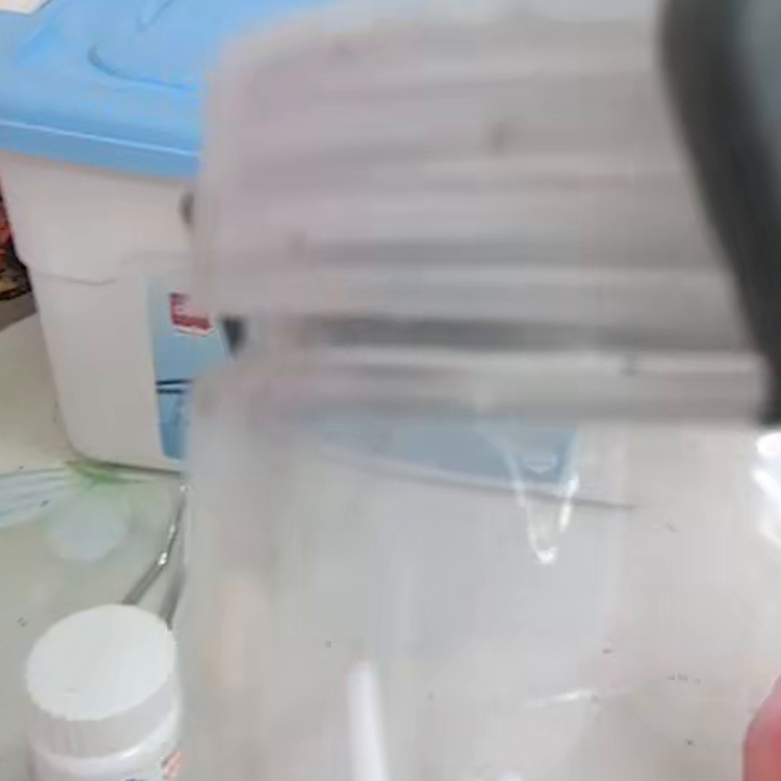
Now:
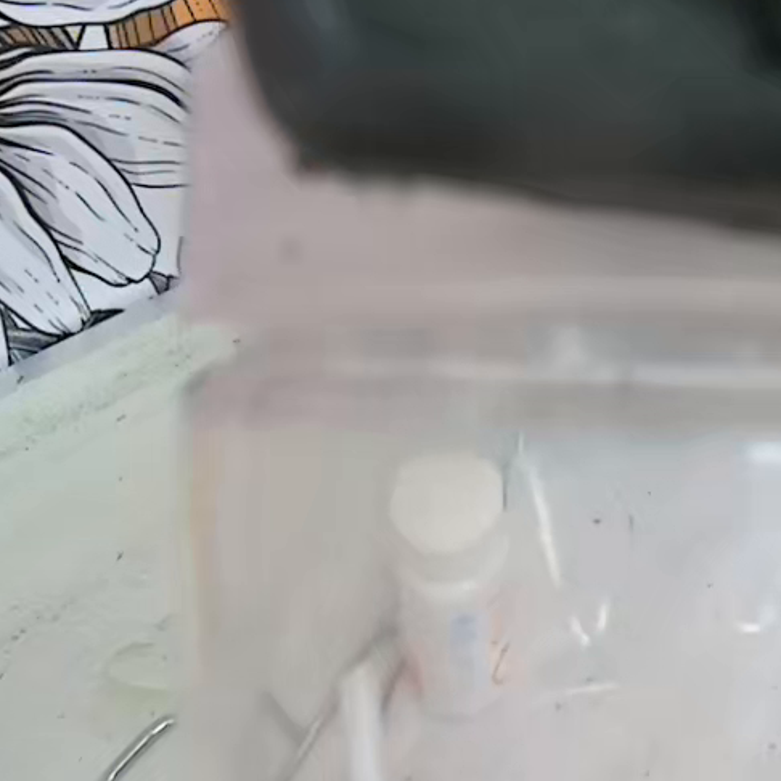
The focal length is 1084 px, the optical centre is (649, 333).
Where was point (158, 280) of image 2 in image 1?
out of view
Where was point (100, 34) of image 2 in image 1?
out of view
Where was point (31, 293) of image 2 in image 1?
out of view
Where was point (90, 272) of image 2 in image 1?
out of view
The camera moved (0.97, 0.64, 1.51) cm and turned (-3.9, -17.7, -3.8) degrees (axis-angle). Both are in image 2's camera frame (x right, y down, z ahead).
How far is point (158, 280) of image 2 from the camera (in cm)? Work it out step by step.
Same point in image 1: out of view, so can't triangulate
Depth by eye ≈ 59.6 cm
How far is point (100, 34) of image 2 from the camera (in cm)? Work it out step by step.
Same point in image 1: out of view, so can't triangulate
Depth by eye ≈ 51.6 cm
